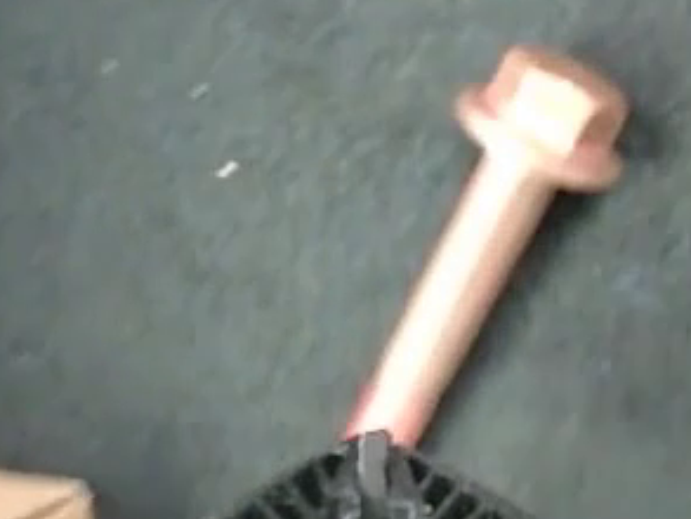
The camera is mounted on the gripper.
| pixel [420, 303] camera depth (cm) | 15.7 |
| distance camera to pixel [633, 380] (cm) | 14.4 |
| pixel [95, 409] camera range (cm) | 19.9 |
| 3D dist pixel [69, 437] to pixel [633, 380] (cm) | 11.0 |
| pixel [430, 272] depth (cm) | 15.5 |
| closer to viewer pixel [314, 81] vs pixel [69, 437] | pixel [314, 81] |
